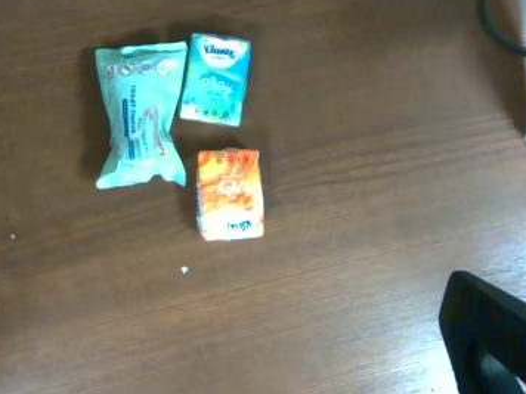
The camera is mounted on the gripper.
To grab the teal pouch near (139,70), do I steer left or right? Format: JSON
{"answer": "left"}
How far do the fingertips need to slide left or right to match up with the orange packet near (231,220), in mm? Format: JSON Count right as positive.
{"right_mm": 18}
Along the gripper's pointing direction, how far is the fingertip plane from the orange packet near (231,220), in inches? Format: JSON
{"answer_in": 10.2}
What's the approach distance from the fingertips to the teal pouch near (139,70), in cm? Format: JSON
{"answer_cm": 30.5}
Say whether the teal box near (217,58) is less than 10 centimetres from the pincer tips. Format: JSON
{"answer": false}
